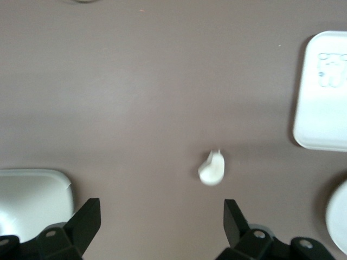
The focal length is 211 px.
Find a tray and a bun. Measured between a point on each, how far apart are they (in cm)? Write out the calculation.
Tray: at (323, 92), depth ≈ 40.7 cm
Bun: at (211, 168), depth ≈ 41.9 cm
Difference across the image ≈ 26.2 cm
Depth difference = 41.9 − 40.7 = 1.2 cm
Total distance = √(difference across the image² + depth difference²) = √(26.2² + 1.2²) = 26.2 cm
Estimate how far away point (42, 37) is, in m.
0.432
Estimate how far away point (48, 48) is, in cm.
43.5
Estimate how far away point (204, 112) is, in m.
0.433
